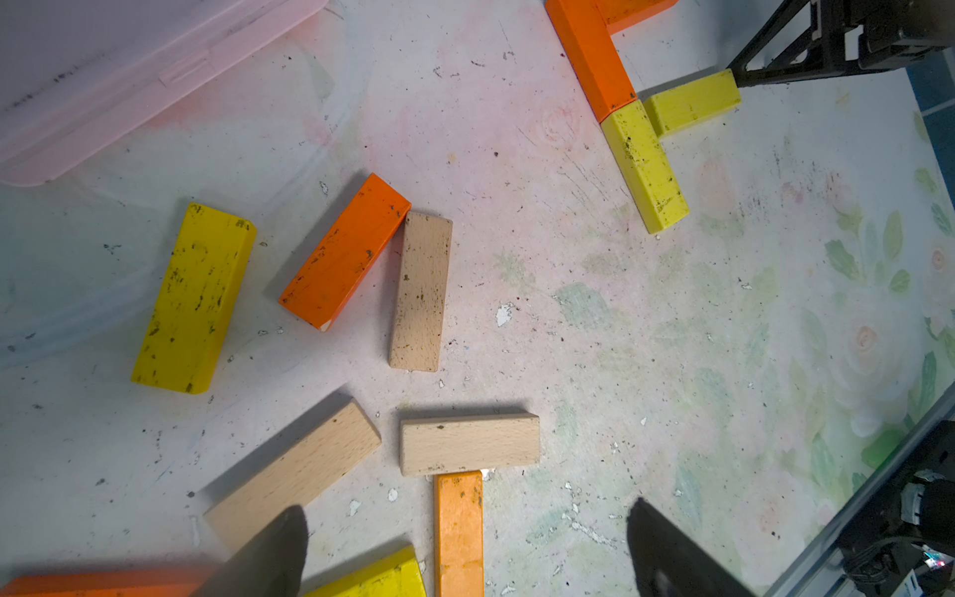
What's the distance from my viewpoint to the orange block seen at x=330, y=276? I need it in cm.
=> 18.8 cm
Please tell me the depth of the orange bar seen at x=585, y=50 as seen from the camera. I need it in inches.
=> 9.3 in
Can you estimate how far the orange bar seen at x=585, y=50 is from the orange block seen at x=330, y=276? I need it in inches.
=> 9.0 in
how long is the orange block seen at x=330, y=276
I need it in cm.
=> 8.6 cm
